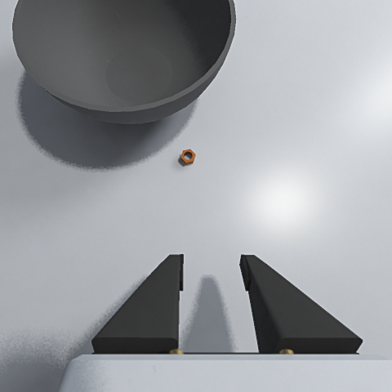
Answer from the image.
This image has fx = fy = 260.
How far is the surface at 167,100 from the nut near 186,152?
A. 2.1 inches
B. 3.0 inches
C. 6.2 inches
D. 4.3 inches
A.
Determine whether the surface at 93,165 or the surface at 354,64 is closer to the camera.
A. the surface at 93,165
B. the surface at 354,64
A.
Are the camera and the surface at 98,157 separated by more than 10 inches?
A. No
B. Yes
A.
